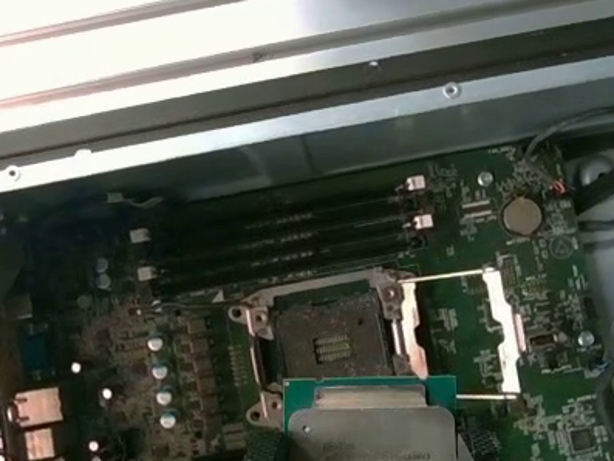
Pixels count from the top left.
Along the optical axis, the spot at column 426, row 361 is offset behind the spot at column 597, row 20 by 13.7 cm.
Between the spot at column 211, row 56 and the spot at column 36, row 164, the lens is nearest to the spot at column 36, row 164.
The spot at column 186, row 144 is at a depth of 19.0 cm.
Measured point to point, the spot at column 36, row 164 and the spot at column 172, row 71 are 19.2 cm apart.
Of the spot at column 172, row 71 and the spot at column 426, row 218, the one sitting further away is the spot at column 172, row 71.
